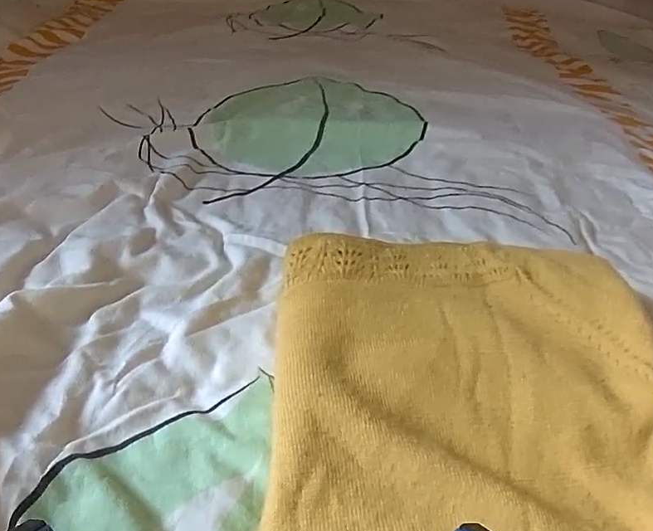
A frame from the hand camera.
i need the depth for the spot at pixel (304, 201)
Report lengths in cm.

Around 47 centimeters

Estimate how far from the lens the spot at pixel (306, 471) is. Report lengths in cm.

Around 23 centimeters

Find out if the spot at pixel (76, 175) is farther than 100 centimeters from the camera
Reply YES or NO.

NO

